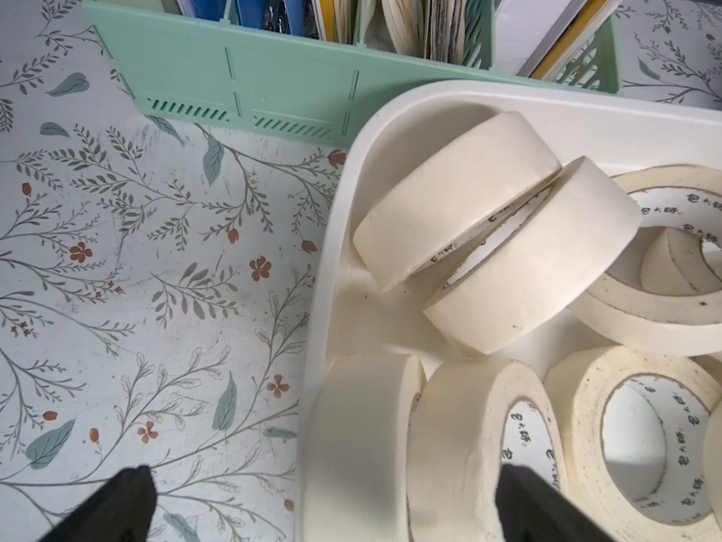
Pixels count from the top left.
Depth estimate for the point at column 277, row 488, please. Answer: about 8.9 inches
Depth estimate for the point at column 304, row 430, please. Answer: about 6.0 inches
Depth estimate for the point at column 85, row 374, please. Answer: about 8.7 inches
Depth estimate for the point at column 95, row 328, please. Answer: about 9.0 inches
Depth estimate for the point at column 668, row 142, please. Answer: about 10.0 inches
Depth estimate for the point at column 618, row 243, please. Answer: about 6.8 inches
